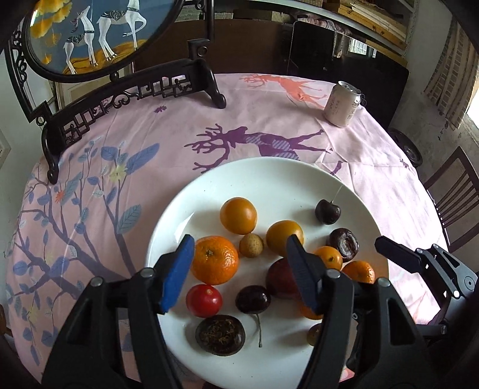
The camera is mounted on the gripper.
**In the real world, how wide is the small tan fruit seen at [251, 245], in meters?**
about 0.022 m

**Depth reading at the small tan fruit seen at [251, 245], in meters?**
about 0.163 m

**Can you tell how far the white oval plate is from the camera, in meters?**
about 0.218 m

